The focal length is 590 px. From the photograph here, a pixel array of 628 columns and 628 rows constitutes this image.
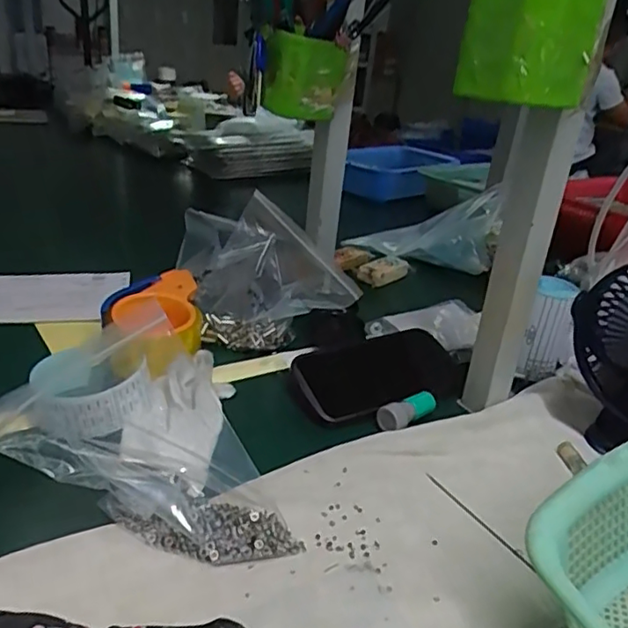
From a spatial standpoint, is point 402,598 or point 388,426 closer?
point 402,598

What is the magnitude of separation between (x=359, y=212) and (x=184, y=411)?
0.775 metres

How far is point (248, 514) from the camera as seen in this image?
40.5 centimetres

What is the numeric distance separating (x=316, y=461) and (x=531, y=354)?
27.2 cm

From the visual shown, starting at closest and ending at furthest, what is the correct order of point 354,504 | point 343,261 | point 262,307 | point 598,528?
point 598,528 < point 354,504 < point 262,307 < point 343,261

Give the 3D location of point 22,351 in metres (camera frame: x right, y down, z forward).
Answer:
(-0.323, 0.041, 0.655)

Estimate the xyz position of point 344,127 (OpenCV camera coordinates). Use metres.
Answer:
(0.035, -0.216, 0.683)

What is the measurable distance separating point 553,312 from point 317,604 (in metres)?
0.384

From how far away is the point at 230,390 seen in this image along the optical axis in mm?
556

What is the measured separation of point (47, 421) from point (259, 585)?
210mm

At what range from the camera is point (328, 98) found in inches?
25.19

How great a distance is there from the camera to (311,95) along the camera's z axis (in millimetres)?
614

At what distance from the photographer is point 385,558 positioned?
396 millimetres

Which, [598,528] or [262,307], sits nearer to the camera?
[598,528]

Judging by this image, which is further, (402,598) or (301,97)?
(301,97)

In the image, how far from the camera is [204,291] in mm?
737

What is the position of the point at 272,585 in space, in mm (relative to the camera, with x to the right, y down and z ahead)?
(-26, 170, 370)

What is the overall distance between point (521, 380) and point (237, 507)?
1.091 feet

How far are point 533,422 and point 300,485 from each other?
0.233 meters

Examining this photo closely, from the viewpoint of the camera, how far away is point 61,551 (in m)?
0.376

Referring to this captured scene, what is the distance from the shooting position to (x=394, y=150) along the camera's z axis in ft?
4.633

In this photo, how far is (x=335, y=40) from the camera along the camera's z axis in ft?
1.945

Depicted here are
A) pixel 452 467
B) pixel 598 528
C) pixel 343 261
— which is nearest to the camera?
pixel 598 528
